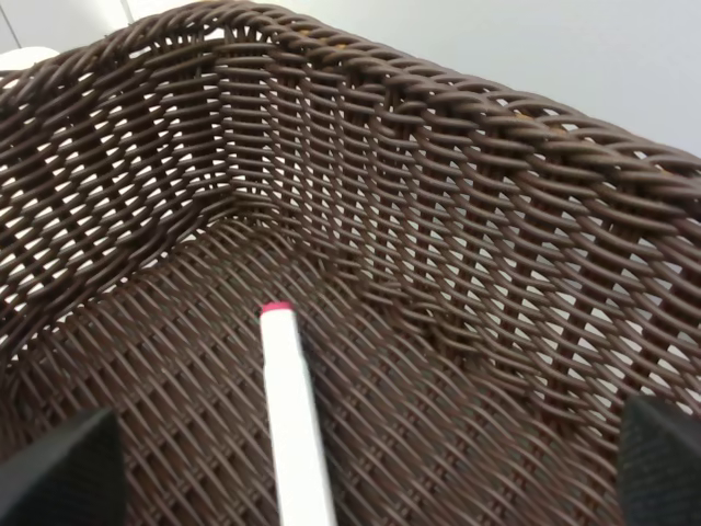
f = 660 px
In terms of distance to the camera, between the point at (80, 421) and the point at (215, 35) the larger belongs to the point at (215, 35).
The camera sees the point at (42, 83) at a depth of 24.9 cm.
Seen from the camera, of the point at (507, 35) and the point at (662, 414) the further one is the point at (507, 35).
